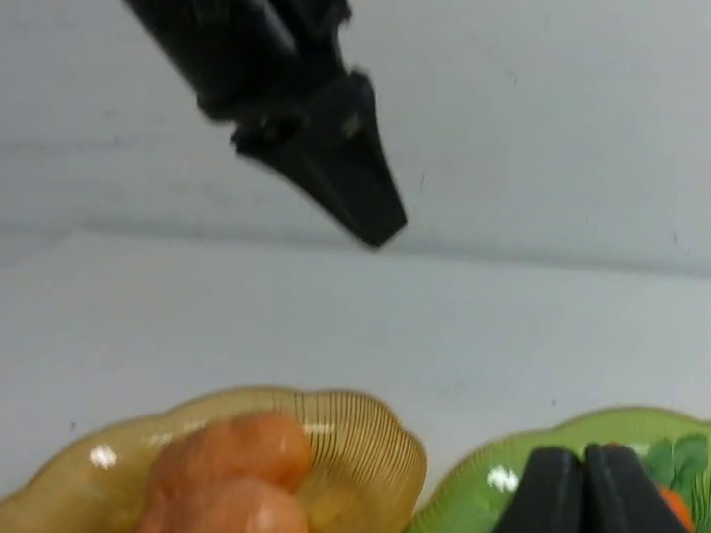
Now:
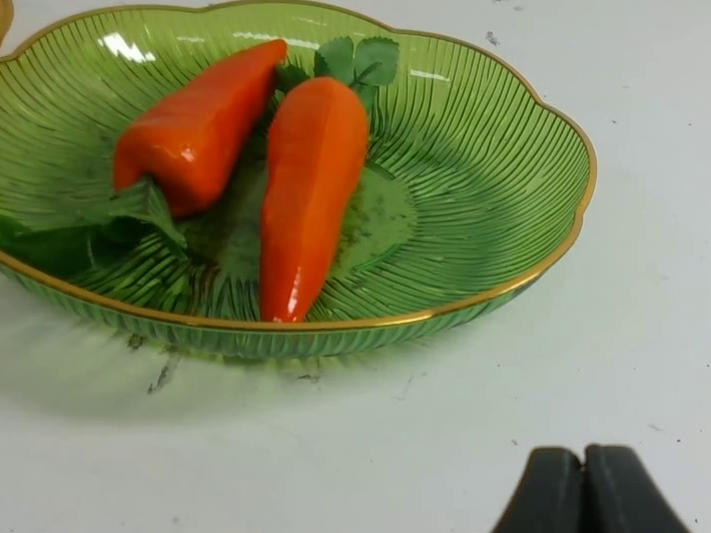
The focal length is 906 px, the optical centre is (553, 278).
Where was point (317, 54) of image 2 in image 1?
[642, 456]
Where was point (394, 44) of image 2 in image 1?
[703, 439]
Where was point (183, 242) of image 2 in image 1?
out of view
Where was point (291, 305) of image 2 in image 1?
out of view
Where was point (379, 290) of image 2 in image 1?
out of view
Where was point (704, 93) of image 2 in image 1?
out of view
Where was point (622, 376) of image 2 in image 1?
out of view
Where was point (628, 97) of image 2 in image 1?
out of view
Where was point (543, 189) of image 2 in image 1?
out of view
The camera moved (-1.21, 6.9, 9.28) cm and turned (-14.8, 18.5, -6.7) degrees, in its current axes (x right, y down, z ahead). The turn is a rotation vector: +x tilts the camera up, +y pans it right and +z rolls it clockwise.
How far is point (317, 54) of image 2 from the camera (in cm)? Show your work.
Same point in image 1: (642, 456)
Lens distortion: small
With the camera's turn undone = (642, 456) rotated by (14.8, -18.5, 6.7) degrees = (338, 211)
Shift in y = 211 - 54 = 157 px
Pixels from centre = 211 - 278 = -67 px
Depth = (focal length × move down - pixels from centre × move ahead) / shift = (906 × 6.9 - (-67) × 9.28) / 157 = (6251.4 - (-621.76)) / 157 = 6873.16 / 157 = 43.8 cm
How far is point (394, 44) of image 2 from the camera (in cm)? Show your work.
Same point in image 1: (703, 439)
Lens distortion: small
With the camera's turn undone = (703, 439) rotated by (14.8, -18.5, 6.7) degrees = (401, 201)
Shift in y = 201 - 44 = 157 px
Pixels from centre = 201 - 278 = -77 px
Depth = (focal length × move down - pixels from centre × move ahead) / shift = (906 × 6.9 - (-77) × 9.28) / 157 = (6251.4 - (-714.56)) / 157 = 6965.96 / 157 = 44.4 cm
